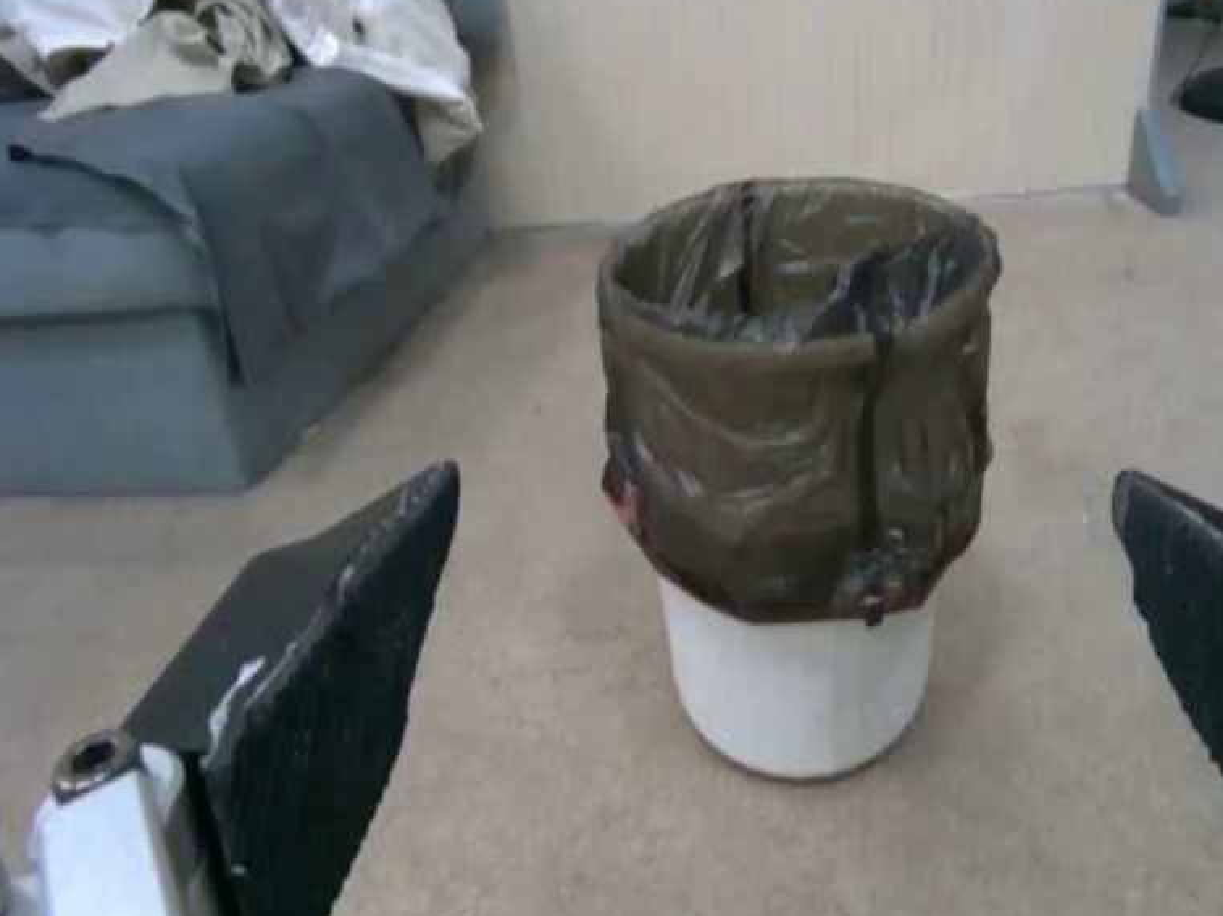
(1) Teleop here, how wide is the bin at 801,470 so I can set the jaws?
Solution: My estimate is 0.239 meters.
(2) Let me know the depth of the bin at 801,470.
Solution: I'd estimate 0.414 meters.
